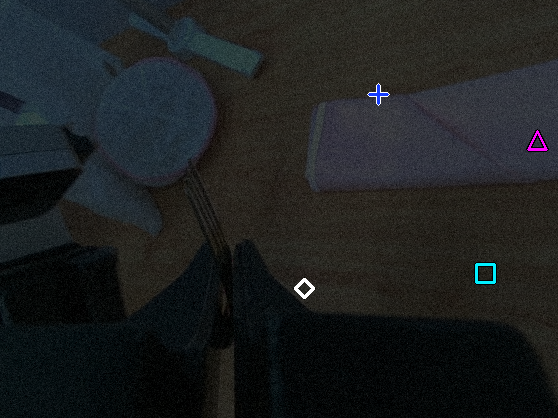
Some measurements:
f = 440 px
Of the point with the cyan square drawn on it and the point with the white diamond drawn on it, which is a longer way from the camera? the point with the white diamond drawn on it
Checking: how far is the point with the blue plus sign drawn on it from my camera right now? approximately 42.4 centimeters
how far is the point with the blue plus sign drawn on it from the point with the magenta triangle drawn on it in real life approximately 15.0 centimeters
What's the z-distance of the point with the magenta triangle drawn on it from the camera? approximately 31.4 centimeters
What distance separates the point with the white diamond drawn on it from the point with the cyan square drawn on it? approximately 14.8 centimeters
